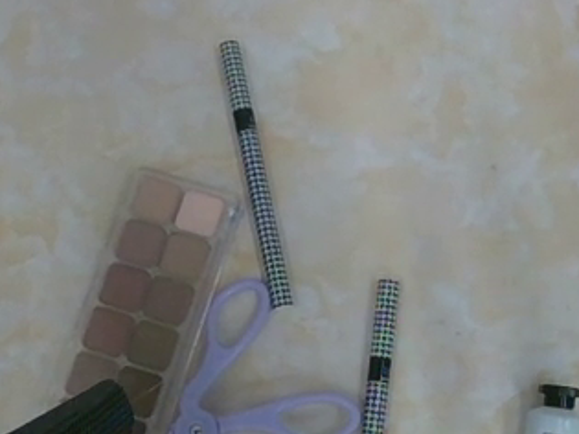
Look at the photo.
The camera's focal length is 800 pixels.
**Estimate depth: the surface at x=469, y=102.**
0.377 metres

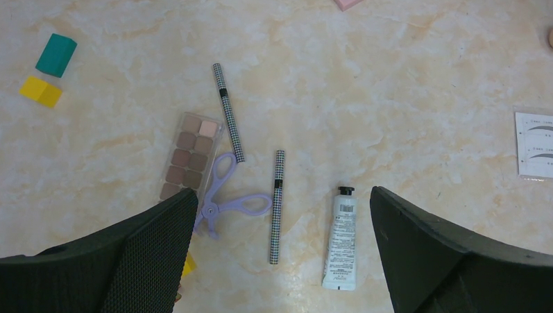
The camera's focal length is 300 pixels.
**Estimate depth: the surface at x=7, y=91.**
0.373 metres

